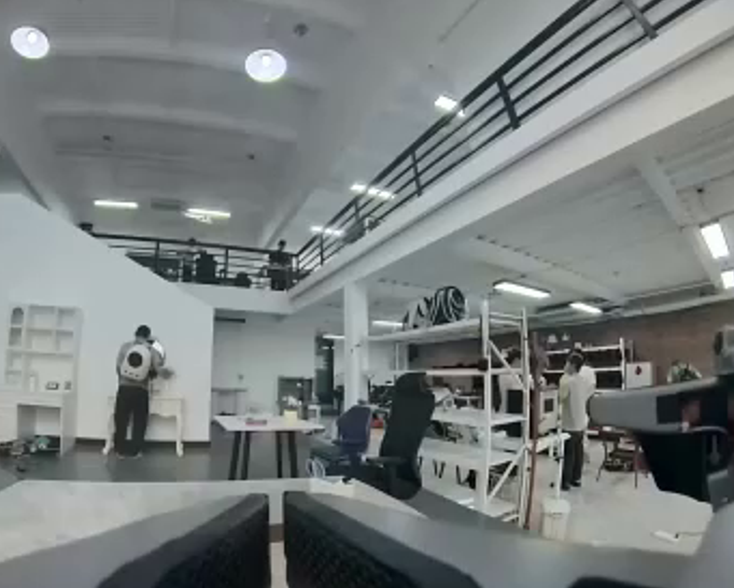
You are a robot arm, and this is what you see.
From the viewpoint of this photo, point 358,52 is 4.40 meters away.
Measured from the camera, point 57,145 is 4.38 meters away.
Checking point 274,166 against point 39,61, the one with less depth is point 39,61.
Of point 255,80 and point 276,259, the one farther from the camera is point 276,259.
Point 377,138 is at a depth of 6.13 meters.
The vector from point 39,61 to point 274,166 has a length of 4.85 meters.
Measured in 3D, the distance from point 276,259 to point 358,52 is 3.93 meters.
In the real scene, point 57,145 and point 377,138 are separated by 6.50 meters, point to point.
